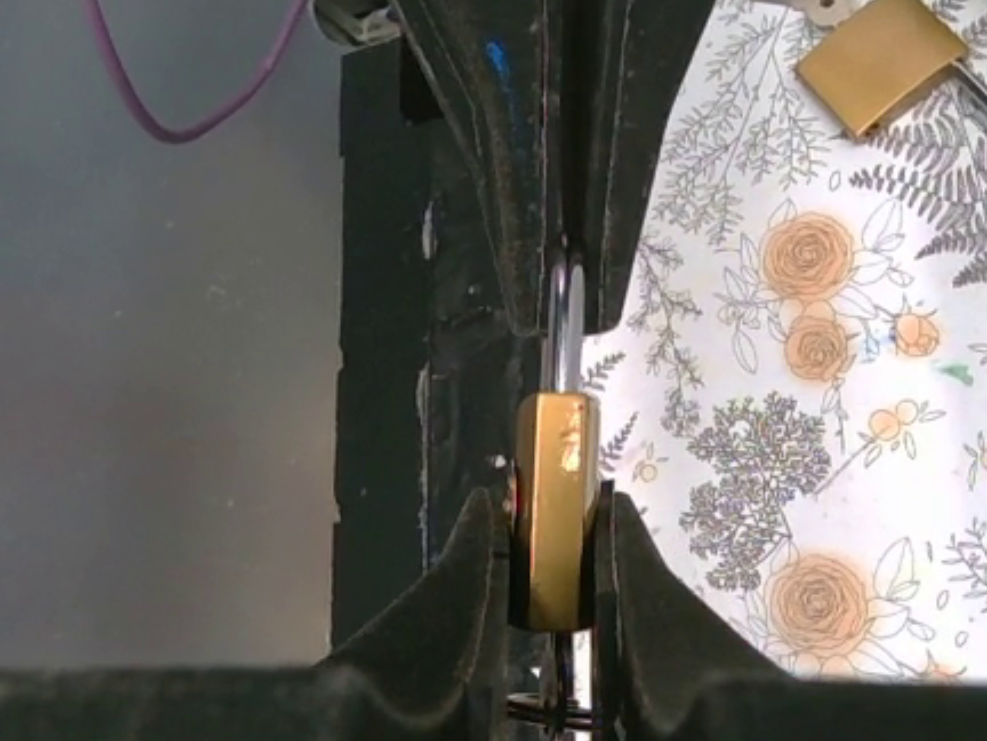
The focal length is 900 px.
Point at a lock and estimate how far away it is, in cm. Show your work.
Pixel: (894, 51)
Edges: (830, 107), (933, 13)
Apparent size = √((933 − 830)² + (107 − 13)²) = 139 px
Actual size ≈ 5.5 cm
Depth = focal length × actual size / apparent size = 900 × 5.5 / 139 = 35.6 cm
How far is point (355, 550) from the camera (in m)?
0.454
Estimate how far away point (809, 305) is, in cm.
38.5
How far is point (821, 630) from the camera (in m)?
0.360
